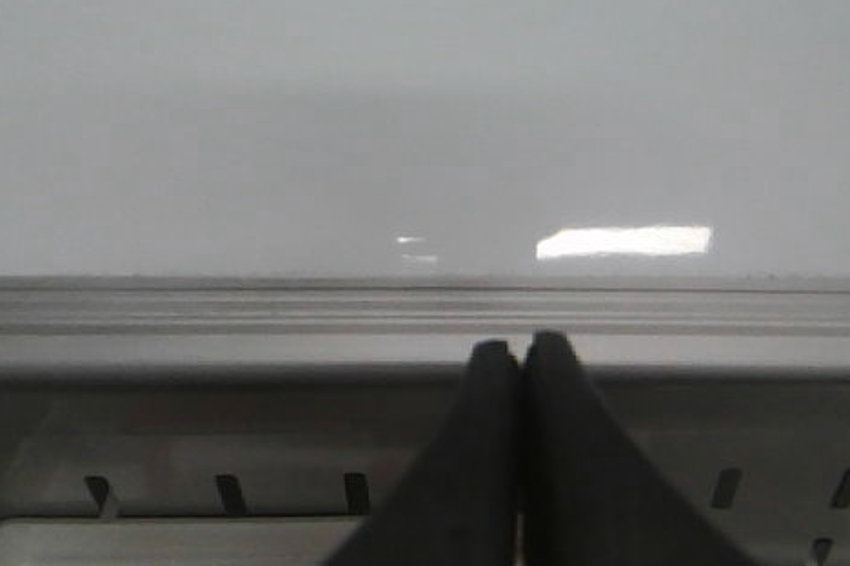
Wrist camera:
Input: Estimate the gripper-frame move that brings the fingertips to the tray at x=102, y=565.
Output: 137mm left, then 156mm down, then 132mm forward
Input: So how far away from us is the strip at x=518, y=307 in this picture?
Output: about 183mm
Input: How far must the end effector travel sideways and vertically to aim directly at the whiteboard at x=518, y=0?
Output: 1mm left, then 34mm up
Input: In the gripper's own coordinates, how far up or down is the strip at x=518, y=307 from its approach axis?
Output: 22mm down
